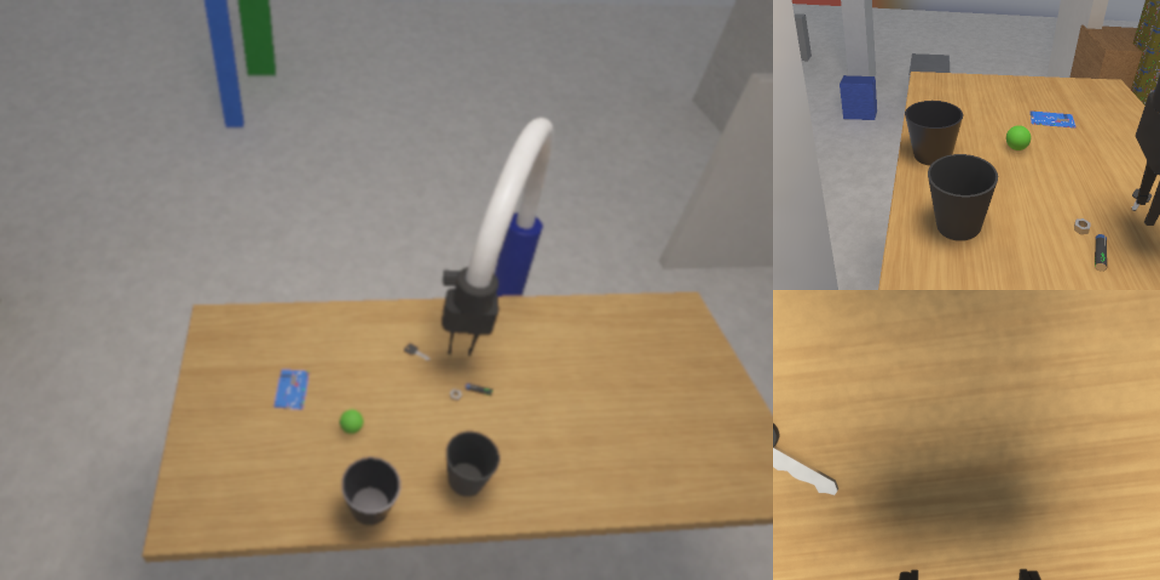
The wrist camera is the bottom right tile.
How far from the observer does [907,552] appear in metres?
0.17

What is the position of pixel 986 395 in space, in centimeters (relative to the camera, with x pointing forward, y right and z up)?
(14.3, 0.8, 1.6)

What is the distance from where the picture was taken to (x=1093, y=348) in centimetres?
13.9

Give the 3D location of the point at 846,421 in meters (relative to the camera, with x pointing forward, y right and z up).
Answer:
(0.143, -0.048, 0.005)

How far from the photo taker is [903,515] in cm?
15.9

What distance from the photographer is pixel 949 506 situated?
0.16 meters

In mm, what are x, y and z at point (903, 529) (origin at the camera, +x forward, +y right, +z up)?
(161, -28, -42)

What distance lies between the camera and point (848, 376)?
13.7 centimetres

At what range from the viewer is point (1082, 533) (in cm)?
16.6

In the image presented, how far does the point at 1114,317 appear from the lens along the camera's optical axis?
13.6 cm

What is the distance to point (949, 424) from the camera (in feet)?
0.48

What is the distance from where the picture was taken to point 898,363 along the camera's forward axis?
0.14 meters
